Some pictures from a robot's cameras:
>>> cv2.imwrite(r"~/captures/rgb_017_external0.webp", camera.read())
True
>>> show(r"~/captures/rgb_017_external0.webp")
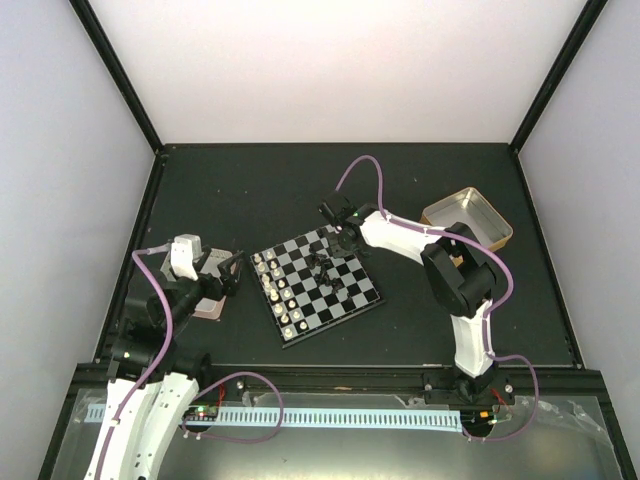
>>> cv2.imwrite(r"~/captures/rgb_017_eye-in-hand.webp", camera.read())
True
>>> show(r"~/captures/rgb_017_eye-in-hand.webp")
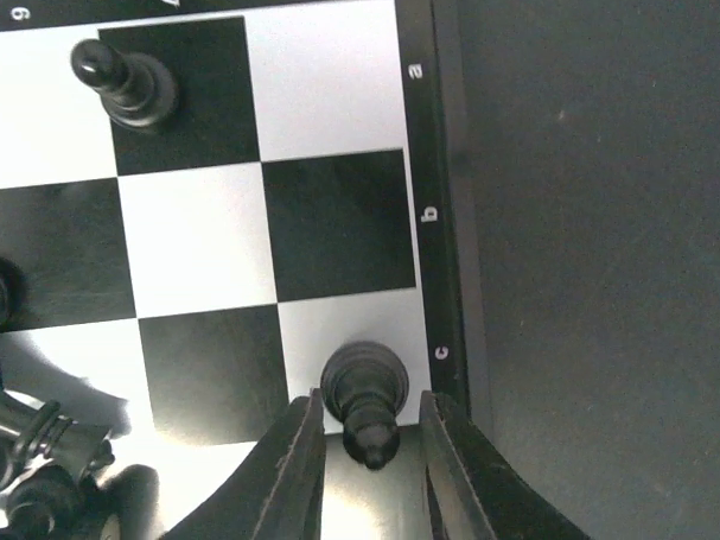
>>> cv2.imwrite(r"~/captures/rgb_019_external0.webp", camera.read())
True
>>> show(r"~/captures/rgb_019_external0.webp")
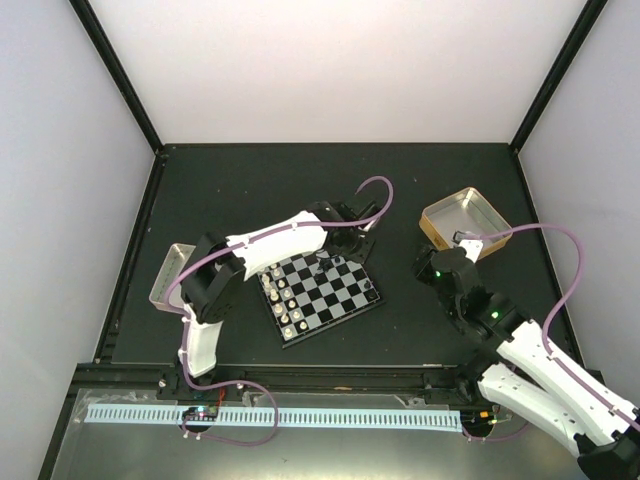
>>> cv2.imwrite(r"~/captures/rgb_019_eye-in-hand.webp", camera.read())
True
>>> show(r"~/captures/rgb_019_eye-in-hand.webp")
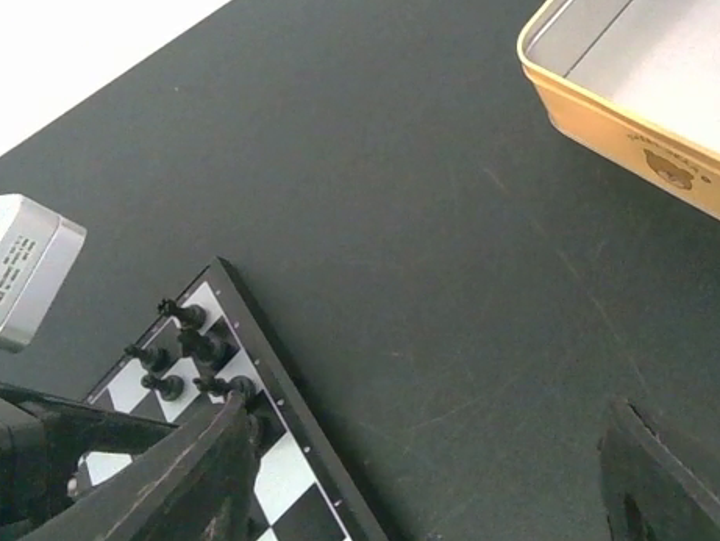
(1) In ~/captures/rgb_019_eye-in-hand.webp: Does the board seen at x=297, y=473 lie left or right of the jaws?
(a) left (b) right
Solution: a
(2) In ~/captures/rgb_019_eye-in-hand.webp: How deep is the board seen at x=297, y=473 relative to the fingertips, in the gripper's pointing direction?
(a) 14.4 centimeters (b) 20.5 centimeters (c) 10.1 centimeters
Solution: a
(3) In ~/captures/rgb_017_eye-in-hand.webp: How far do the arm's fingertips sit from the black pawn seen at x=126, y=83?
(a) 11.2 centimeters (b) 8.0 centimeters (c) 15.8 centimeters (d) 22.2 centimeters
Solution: b
